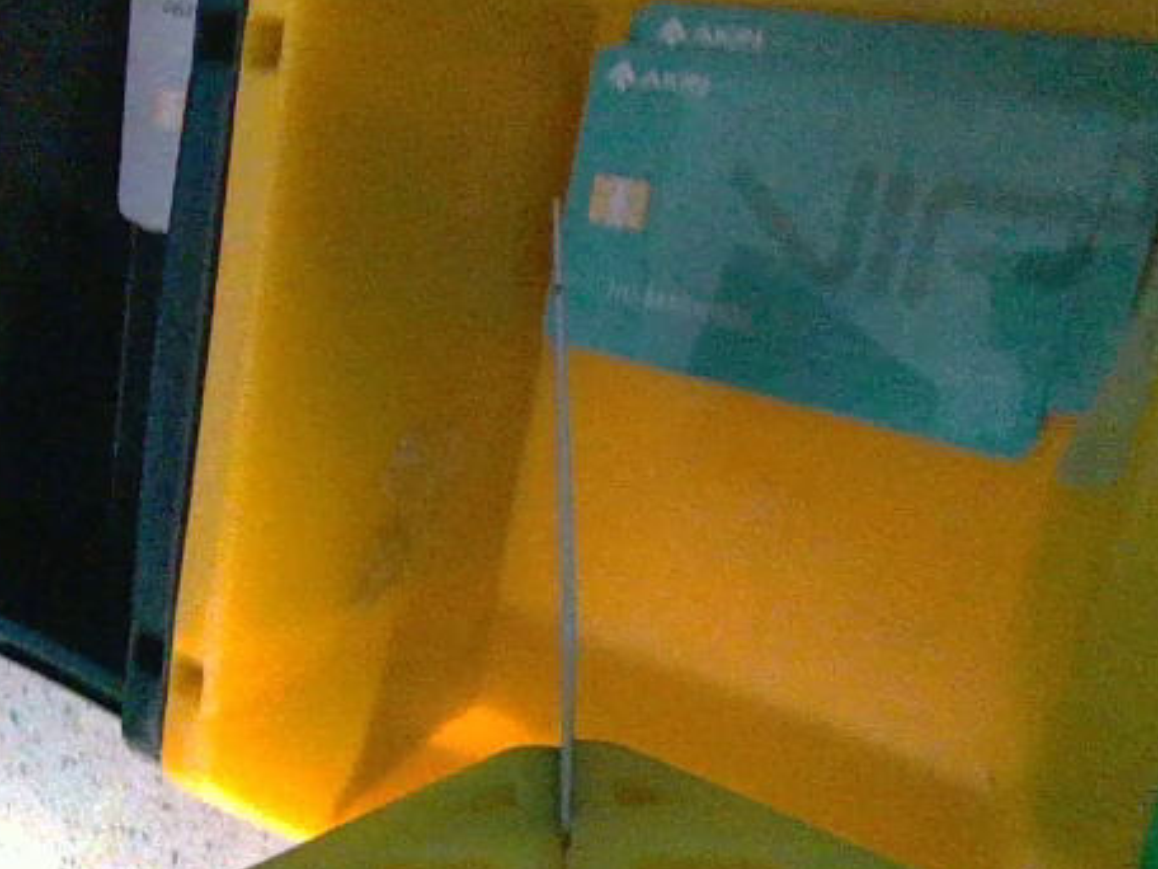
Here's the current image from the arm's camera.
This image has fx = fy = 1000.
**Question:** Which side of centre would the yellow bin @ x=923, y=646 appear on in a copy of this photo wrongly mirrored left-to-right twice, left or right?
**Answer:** Right.

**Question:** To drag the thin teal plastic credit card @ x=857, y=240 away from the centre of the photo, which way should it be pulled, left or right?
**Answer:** Right.

